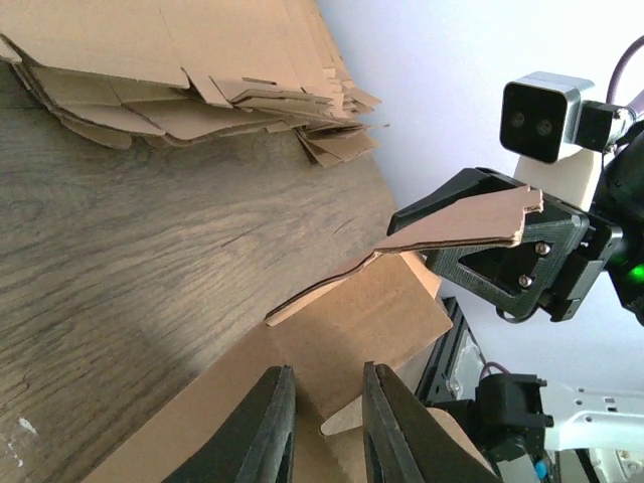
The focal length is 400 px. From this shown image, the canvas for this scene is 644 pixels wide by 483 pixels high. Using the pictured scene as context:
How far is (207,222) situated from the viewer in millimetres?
356

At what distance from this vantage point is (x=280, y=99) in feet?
1.263

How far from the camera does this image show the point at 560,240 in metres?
0.209

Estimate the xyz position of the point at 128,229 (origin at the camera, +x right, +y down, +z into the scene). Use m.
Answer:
(-0.148, -0.011, 0.293)

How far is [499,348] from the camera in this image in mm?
793

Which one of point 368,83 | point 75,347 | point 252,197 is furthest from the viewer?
point 368,83

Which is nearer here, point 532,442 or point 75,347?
point 75,347

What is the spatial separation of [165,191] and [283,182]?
163 mm

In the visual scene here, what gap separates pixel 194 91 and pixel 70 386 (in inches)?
9.88

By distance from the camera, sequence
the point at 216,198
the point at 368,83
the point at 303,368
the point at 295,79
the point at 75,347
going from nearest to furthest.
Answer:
the point at 303,368 → the point at 75,347 → the point at 216,198 → the point at 295,79 → the point at 368,83

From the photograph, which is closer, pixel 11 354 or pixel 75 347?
pixel 11 354

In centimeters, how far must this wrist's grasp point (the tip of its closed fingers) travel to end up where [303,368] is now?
3.8

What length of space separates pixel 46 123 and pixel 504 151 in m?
0.632

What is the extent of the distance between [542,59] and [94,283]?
0.666 m

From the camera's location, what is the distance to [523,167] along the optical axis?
9.79 inches

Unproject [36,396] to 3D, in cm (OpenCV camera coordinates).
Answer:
(-16.1, 8.4, 21.6)

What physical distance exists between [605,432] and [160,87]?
557 millimetres

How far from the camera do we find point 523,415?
43.6 cm

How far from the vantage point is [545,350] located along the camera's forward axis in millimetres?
753

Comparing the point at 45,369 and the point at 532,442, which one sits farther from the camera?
the point at 532,442

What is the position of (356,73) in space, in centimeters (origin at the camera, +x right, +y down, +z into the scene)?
(5.6, -31.6, 72.5)

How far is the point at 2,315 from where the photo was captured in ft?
0.710

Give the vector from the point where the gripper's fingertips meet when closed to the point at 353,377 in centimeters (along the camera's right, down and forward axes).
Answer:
(0.8, 0.9, 3.3)

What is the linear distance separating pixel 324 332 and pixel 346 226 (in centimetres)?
41.9

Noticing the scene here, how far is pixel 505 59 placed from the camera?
0.617 meters

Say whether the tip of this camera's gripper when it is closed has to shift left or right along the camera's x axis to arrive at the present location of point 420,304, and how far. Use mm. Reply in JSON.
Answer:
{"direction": "right", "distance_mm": 34}

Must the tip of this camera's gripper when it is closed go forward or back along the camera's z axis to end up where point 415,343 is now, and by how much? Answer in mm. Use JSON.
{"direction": "forward", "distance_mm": 41}
